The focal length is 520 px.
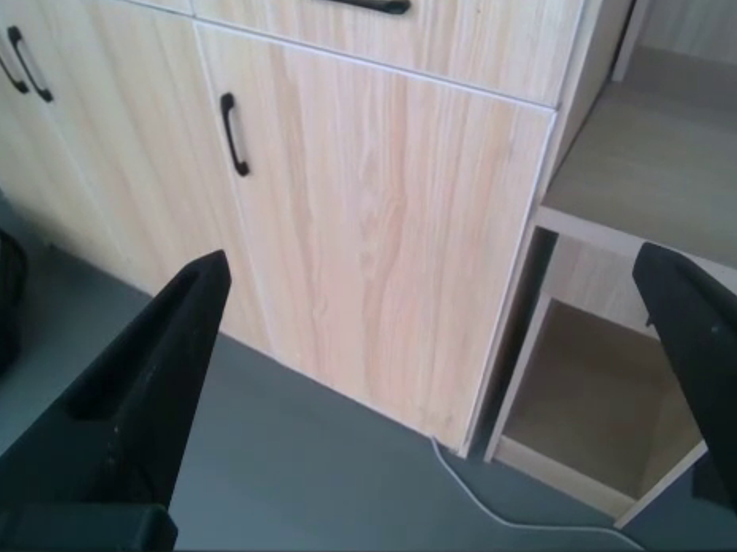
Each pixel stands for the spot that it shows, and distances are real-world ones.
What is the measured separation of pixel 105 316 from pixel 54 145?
43.6 centimetres

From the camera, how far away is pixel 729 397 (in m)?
0.092

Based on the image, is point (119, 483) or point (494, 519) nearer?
point (119, 483)

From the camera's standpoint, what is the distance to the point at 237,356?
1169 millimetres

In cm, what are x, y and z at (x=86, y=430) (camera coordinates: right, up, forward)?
(-4.2, -2.3, 7.9)

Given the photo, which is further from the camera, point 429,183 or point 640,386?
point 640,386

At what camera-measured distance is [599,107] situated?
2.144 ft

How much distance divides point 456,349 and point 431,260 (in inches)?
6.56

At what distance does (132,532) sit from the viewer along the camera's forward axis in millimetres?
63

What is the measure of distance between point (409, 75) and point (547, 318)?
1.168 ft

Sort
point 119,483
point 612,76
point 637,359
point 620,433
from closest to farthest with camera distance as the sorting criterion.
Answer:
point 119,483
point 612,76
point 620,433
point 637,359

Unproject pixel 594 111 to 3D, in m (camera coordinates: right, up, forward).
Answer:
(0.283, 0.203, 0.648)

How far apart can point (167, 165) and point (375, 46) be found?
43.9 centimetres

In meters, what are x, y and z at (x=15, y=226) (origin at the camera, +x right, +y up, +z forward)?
(-0.941, 0.132, 1.417)

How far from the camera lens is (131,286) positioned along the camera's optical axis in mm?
1290

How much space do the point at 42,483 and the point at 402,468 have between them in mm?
1004

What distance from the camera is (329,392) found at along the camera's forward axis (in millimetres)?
1110

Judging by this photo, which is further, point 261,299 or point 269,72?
point 261,299

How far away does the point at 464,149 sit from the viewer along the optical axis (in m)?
0.537

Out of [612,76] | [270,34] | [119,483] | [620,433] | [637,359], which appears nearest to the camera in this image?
[119,483]

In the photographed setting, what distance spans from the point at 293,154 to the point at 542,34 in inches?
13.09

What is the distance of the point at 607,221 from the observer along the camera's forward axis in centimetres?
51.9

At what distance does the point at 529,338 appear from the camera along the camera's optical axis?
27.87 inches
